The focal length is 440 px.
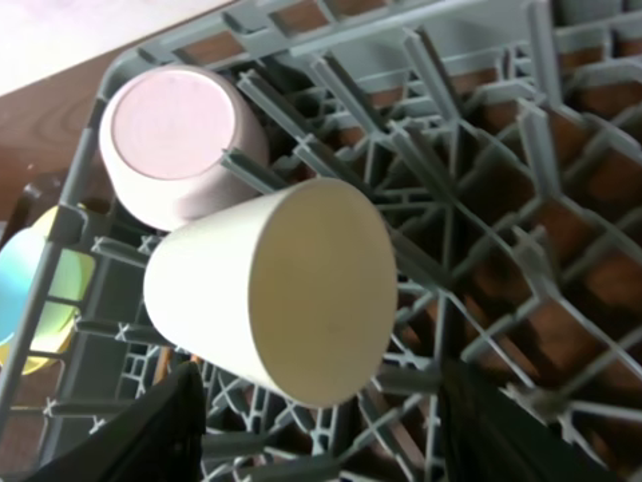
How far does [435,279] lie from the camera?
0.741 feet

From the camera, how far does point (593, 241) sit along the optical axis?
0.21 meters

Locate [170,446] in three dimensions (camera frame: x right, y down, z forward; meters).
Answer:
(-0.027, 0.036, 0.076)

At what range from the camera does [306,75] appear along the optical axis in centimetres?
32.3

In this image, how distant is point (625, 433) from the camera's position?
18.5 centimetres

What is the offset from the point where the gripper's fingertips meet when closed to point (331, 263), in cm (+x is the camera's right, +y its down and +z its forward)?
(0.5, -2.7, 4.7)

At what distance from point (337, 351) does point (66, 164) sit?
0.56 metres

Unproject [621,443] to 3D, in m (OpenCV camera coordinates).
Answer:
(0.127, 0.086, 0.185)

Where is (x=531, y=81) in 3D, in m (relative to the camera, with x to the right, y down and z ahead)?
(0.120, -0.091, 0.248)

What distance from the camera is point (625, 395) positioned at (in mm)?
190

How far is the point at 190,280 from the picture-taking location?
0.14 m

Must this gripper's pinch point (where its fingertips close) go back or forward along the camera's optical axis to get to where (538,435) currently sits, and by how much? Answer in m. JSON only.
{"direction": "back", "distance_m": 0.032}

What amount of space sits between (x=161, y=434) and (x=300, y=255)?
71mm

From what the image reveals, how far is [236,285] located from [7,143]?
2.579 ft

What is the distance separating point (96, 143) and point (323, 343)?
296mm

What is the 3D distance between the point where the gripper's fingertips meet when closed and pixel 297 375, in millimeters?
36

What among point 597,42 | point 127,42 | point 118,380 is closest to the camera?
point 597,42

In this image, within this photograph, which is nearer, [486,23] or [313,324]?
[313,324]

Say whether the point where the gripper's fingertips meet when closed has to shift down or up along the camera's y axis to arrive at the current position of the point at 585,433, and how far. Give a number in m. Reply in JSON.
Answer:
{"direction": "down", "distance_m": 0.050}

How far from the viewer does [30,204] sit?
1.878 ft

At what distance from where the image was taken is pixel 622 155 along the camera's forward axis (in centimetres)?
21.7

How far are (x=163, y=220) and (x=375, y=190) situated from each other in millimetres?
145

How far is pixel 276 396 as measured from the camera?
0.906 ft

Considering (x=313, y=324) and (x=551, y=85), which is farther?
(x=551, y=85)

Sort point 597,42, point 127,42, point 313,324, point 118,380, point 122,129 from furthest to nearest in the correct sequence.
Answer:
point 127,42 → point 118,380 → point 122,129 → point 597,42 → point 313,324

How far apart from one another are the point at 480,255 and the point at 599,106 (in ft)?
0.34

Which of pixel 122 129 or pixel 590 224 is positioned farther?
pixel 122 129
